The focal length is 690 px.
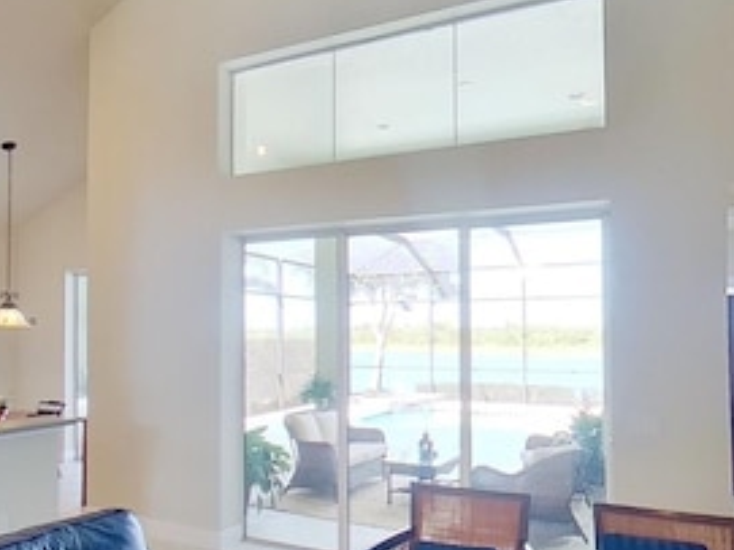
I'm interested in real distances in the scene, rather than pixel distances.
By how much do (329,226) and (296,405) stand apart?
1.36 m

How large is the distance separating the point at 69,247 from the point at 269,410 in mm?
4327

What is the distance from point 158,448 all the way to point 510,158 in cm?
326

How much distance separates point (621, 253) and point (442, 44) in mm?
1804

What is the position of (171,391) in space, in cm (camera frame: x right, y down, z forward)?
(-148, 88, 500)

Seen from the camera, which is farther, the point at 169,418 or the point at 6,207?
the point at 6,207

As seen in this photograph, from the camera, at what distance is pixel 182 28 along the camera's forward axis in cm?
526

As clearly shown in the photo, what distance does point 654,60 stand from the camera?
3.99 metres

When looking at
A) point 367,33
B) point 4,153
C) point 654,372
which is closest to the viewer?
point 654,372

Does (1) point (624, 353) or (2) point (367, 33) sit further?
(2) point (367, 33)

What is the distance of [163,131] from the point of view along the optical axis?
17.1 feet

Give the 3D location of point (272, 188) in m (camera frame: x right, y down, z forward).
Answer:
(-0.70, -0.61, 4.89)

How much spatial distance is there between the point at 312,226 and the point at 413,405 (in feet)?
4.64

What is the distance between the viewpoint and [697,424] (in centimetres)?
377

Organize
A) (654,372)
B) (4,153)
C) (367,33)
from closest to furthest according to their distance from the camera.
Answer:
(654,372)
(367,33)
(4,153)

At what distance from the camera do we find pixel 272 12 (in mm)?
5021

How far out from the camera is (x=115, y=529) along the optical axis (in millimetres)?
2586

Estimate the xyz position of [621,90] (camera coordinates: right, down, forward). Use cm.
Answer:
(140, -102, 405)

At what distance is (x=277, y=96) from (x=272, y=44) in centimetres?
36

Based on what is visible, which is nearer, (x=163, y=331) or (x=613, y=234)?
(x=613, y=234)

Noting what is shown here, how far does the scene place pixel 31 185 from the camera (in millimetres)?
7638

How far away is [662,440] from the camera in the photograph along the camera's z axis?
3.84 metres

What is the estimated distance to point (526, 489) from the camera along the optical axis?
4.37m
